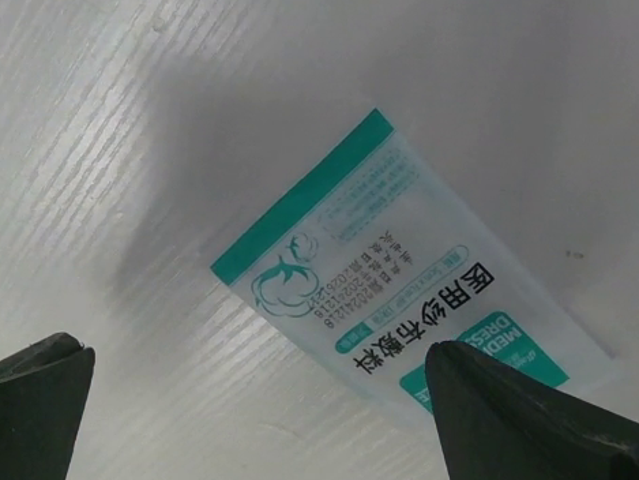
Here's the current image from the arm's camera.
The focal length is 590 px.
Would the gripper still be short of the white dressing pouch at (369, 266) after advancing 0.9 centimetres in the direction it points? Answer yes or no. Yes.
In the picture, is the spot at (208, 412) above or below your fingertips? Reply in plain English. In the picture, the spot at (208, 412) is below the fingertips.
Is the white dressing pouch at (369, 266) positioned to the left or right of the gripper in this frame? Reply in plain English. Relative to my fingers, the white dressing pouch at (369, 266) is on my right.
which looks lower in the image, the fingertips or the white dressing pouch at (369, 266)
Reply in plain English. In the image, the fingertips appear lower than the white dressing pouch at (369, 266).
